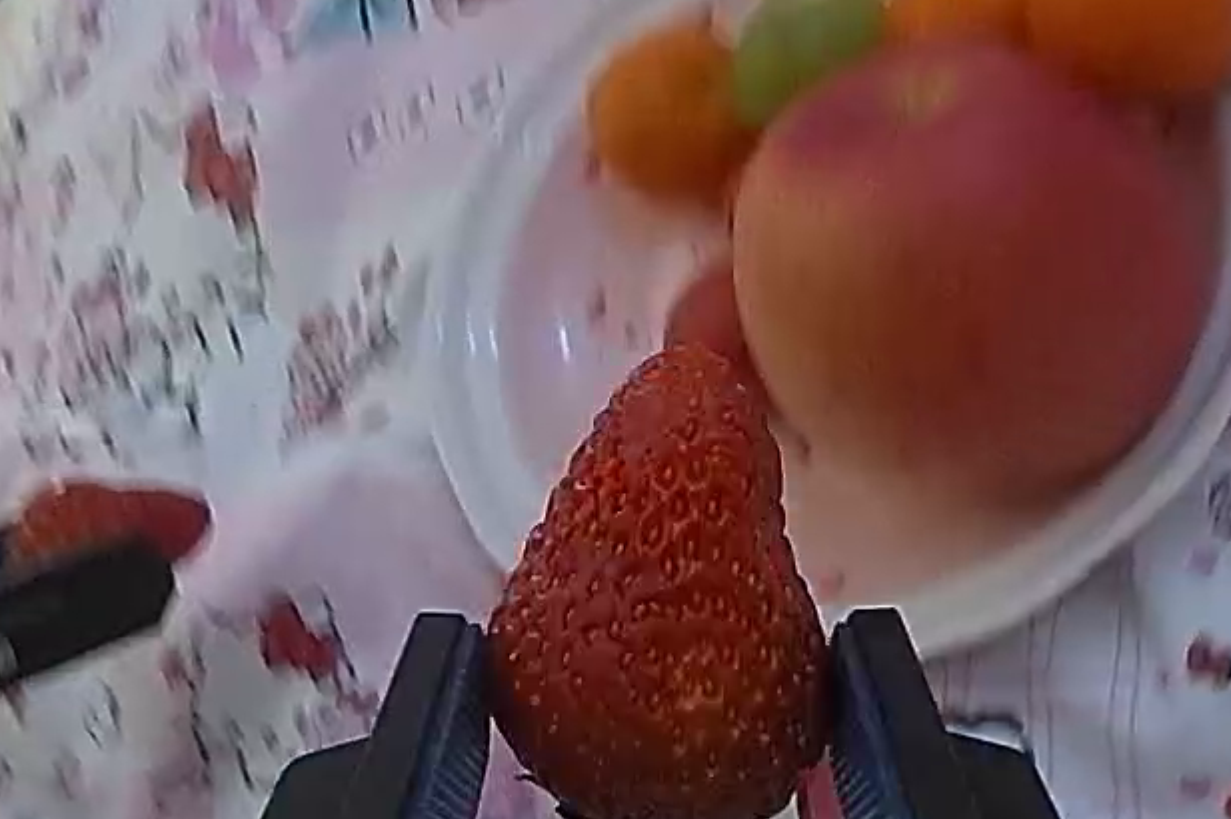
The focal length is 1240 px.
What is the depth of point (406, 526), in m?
0.29
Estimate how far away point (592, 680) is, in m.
0.12
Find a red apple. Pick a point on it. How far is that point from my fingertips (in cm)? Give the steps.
Where the fingertips would meet: pixel (665, 675), depth ≈ 12.9 cm
Red apple: pixel (966, 246), depth ≈ 18.3 cm
Forward = object depth − fingertip depth = 18.3 − 12.9 = 5.4 cm
Right of the fingertips ≈ 4.6 cm
Down from the fingertips ≈ -5.0 cm
Total distance = √(forward² + right² + down²) = √(5.4² + 4.6² + (-5.0)²) = 8.7 cm
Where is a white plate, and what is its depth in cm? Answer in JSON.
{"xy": [556, 292], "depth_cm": 30.7}
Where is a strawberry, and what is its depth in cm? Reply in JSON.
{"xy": [656, 644], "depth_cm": 11.6}
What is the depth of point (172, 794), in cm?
28.9
